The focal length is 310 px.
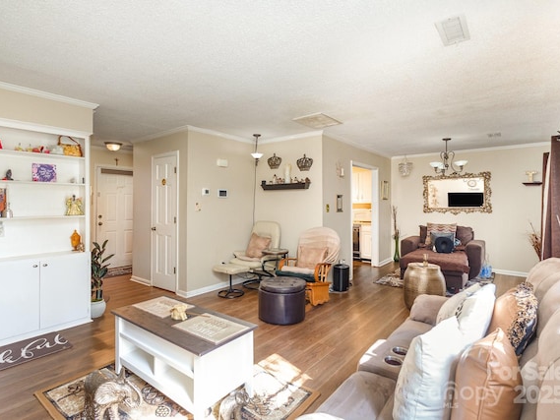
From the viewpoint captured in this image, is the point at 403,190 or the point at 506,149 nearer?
the point at 506,149

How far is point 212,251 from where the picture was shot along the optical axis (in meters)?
4.78

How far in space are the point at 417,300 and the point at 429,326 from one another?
0.34m

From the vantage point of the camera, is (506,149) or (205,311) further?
(506,149)

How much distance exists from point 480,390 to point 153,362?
2079mm

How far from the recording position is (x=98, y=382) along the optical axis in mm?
1693

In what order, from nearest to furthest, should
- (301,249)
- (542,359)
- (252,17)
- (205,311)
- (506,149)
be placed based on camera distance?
1. (542,359)
2. (252,17)
3. (205,311)
4. (301,249)
5. (506,149)

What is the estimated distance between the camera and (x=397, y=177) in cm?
725

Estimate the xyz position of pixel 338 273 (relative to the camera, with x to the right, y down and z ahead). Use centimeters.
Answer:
(89, 98, 473)

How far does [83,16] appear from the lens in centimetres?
188

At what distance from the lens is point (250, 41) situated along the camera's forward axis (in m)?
2.18

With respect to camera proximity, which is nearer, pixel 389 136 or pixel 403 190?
pixel 389 136

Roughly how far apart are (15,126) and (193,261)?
8.45ft

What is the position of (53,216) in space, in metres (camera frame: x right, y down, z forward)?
(-2.45, 0.07, 3.25)

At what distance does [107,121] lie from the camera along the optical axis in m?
4.15

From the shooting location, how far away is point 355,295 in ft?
15.0

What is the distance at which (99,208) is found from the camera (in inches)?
235

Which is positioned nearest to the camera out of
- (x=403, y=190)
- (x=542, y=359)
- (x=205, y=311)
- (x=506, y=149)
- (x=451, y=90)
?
(x=542, y=359)

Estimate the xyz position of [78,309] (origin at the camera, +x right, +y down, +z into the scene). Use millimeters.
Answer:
(-2250, 1108, 3362)

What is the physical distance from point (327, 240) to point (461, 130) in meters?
2.69

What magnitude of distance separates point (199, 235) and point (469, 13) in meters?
3.92

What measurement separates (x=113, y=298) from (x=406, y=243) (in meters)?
5.01

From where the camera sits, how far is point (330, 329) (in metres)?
3.32
